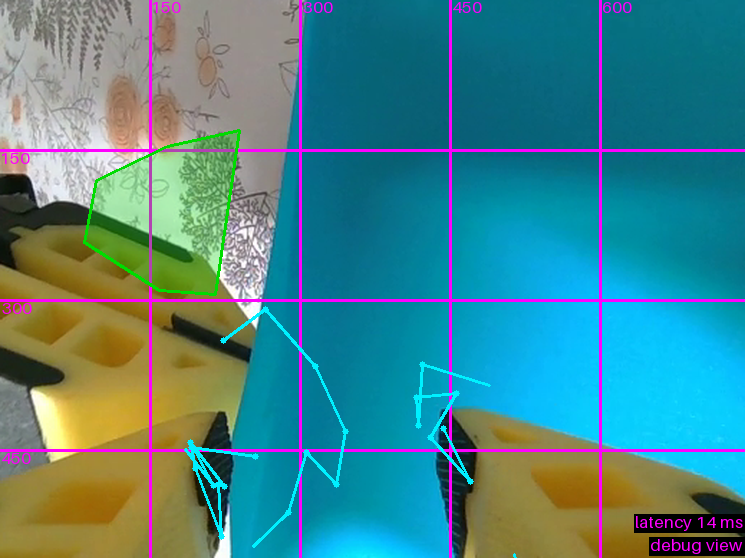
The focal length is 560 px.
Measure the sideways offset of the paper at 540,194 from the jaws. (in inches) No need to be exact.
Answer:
2 inches to the right
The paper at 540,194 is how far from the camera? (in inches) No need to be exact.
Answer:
5 inches
